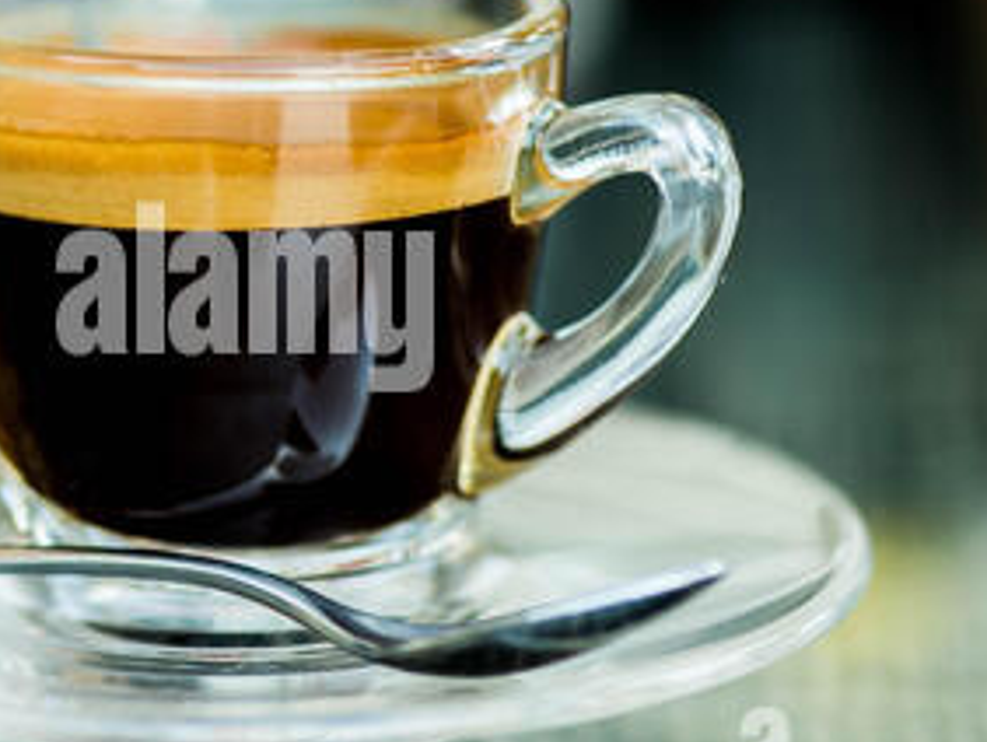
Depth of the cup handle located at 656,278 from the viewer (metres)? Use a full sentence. From the viewpoint of this photo, the cup handle located at 656,278 is 0.304 m away.
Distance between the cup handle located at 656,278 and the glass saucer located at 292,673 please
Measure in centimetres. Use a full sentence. As the crow flies, the cup handle located at 656,278 to the glass saucer located at 292,673 is 5.4 cm.
